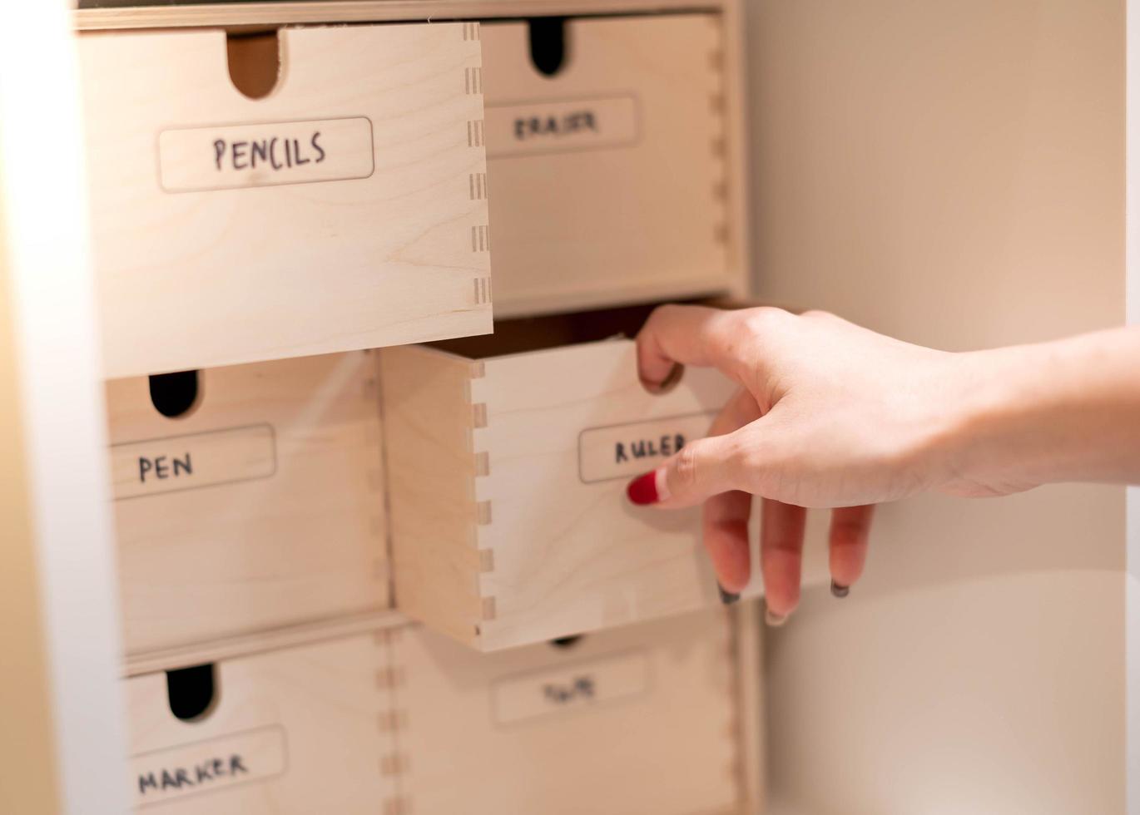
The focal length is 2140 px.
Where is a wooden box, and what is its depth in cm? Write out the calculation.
Pixel: (284, 194)
Edges: (92, 218), (483, 174)
Size in the image = sqrt((483 - 92)**2 + (218 - 174)**2) = 393 px
True size ~ 13.2 cm
Distance from the camera = focal length * true size / size in the image = 2140 * 13.2 / 393 = 71.9 cm
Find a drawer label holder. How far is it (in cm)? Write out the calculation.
Pixel: (265, 155)
Edges: (159, 162), (370, 146)
Size in the image = sqrt((370 - 159)**2 + (162 - 146)**2) = 212 px
True size ~ 7.1 cm
Distance from the camera = focal length * true size / size in the image = 2140 * 7.1 / 212 = 71.7 cm
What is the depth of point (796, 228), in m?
0.92
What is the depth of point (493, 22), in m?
0.85
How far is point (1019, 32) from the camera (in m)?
0.78
